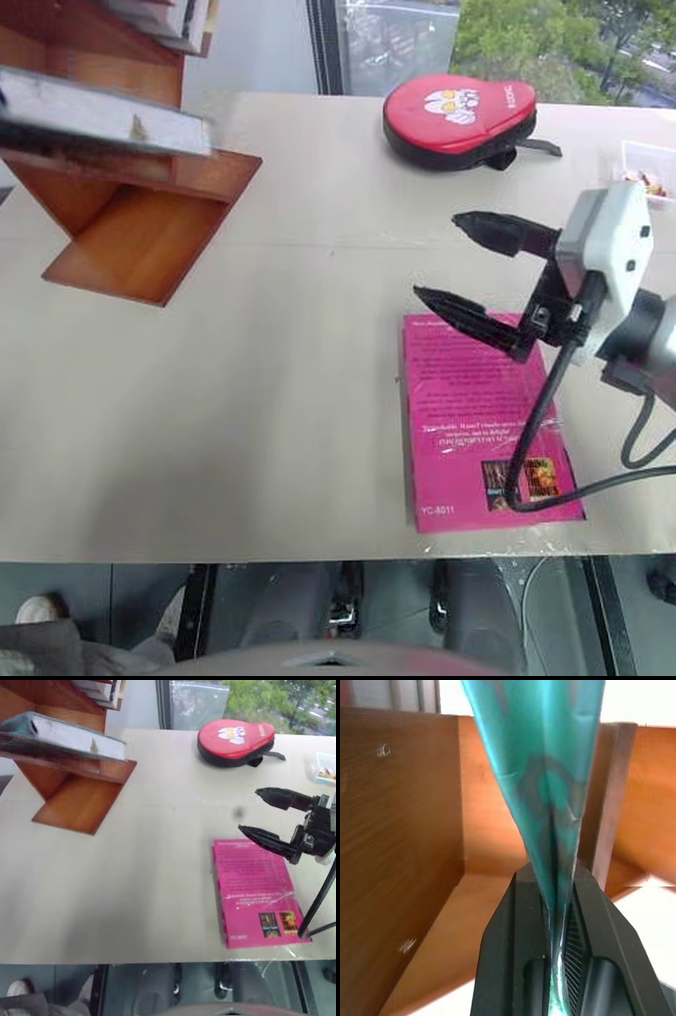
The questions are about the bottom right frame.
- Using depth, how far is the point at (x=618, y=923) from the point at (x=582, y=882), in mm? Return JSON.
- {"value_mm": 15}
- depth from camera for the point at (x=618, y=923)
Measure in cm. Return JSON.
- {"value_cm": 7}
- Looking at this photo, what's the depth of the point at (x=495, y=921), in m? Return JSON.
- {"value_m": 0.07}
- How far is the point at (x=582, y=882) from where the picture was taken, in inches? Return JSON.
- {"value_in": 3}
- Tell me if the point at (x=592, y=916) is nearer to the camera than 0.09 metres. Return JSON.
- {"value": true}
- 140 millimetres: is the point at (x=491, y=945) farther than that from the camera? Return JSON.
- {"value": false}
